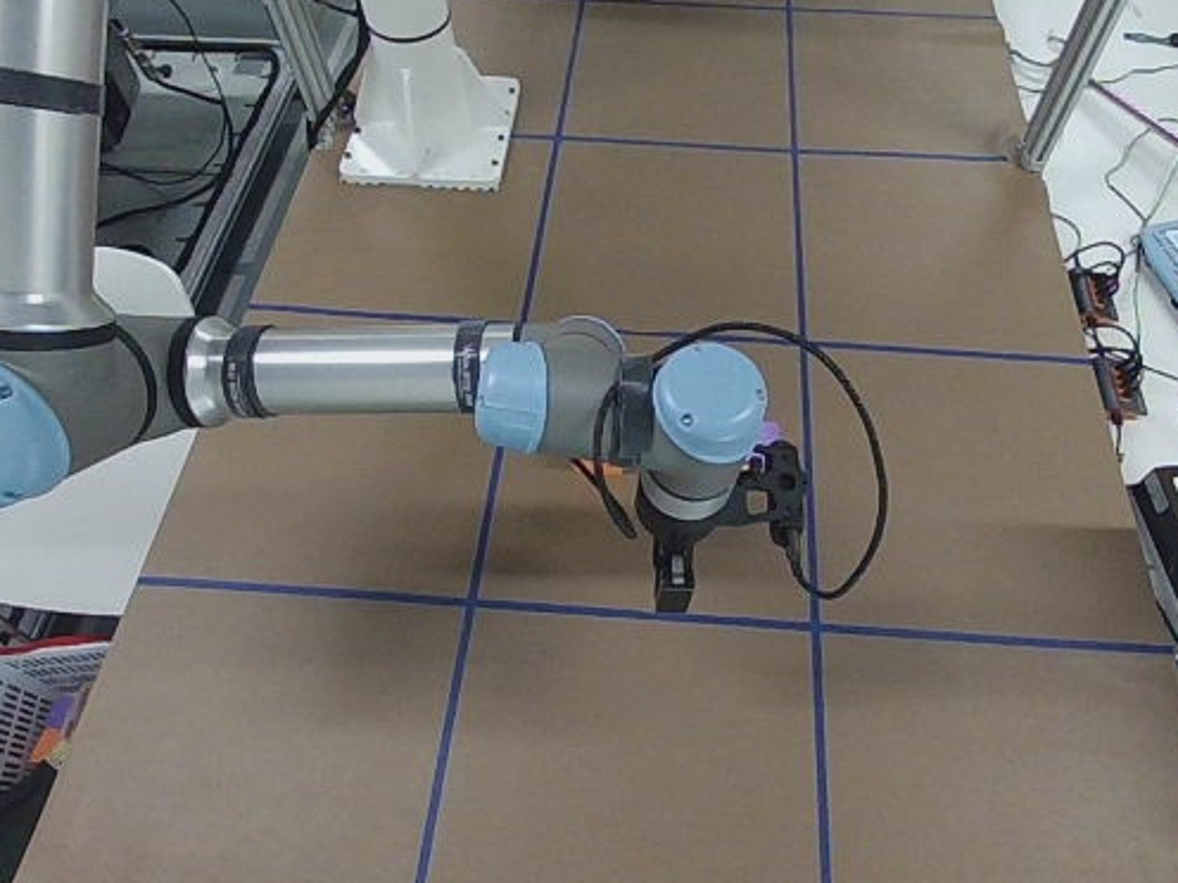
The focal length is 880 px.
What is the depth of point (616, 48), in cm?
162.5
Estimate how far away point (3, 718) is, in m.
1.62
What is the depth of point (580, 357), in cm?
60.4
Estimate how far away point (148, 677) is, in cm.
97.2
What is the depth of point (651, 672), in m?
0.98
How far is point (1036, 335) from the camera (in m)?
1.25
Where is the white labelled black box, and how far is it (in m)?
(1176, 511), 1.134 m
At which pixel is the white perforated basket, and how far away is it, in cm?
(10, 691), 164.2 cm
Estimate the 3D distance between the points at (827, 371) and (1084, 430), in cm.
33.9
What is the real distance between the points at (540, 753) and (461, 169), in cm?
88.8
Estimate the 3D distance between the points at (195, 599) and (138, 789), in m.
0.20
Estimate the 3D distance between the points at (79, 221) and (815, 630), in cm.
81.7
